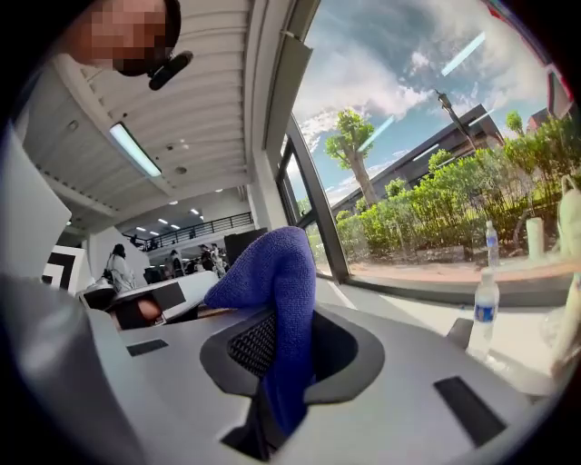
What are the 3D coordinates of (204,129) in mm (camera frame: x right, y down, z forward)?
(-1464, -1707, 1677)

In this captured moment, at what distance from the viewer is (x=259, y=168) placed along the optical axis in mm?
2149

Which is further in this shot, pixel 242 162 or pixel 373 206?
pixel 242 162

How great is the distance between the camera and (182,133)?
155.2 centimetres

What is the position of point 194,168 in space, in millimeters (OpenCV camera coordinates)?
(-2154, -1415, 2415)

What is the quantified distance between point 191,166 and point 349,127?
3043 millimetres

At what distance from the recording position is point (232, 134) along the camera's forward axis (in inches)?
79.87

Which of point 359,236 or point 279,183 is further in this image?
point 279,183

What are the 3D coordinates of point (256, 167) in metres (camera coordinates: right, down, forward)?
(-0.643, -1.125, 2.147)

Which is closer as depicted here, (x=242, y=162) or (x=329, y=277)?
(x=329, y=277)

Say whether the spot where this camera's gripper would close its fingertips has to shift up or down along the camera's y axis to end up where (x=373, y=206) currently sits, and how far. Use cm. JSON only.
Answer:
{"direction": "up", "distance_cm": 24.9}

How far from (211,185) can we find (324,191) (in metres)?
3.031

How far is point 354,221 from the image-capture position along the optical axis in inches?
41.85

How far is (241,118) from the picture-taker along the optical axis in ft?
5.809

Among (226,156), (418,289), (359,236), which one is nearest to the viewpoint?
(418,289)

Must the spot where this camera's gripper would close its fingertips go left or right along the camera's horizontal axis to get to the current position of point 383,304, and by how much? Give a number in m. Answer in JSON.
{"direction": "right", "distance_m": 0.485}

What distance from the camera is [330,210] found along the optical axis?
121.3 cm

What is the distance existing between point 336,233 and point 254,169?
2017 millimetres

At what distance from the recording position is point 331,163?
110.6cm

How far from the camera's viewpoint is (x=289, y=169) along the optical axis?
1.883 m

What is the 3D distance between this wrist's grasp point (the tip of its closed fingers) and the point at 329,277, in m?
1.323

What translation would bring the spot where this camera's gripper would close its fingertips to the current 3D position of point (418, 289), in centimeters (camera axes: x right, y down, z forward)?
(60.7, 21.6, 39.7)

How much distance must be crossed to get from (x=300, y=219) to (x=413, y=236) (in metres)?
1.220

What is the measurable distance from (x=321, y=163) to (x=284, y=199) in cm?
101.8

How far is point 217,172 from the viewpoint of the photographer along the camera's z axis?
111.96 inches

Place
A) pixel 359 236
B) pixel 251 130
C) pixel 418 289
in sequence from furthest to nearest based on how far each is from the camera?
pixel 251 130
pixel 359 236
pixel 418 289

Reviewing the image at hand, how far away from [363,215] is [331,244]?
0.346 m
